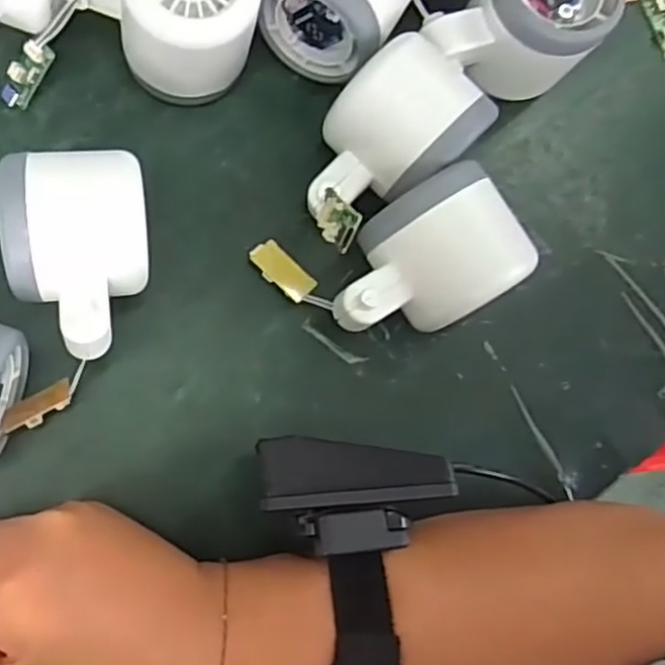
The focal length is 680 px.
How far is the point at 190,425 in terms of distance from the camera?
29.4 centimetres

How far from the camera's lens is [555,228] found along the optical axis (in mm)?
361

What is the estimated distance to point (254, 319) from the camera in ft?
1.027

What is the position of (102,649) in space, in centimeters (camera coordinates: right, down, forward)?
(-7.7, 10.5, 21.2)

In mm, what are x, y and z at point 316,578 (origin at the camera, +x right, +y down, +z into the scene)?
(-8, 90, 248)

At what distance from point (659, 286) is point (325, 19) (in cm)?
20.8

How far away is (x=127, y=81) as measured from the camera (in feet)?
1.035

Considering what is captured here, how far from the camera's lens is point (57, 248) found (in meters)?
0.244

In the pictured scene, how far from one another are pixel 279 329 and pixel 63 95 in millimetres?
150

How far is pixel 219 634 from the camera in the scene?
0.760 ft

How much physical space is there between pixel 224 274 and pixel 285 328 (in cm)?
3.8

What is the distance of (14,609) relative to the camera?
20.2 cm

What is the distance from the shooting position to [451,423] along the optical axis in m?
0.325

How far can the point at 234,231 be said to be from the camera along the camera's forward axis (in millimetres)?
316

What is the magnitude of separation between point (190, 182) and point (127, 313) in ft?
0.230

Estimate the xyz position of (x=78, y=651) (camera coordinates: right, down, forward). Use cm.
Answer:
(-8.4, 10.5, 20.9)

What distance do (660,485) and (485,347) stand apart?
0.976 meters
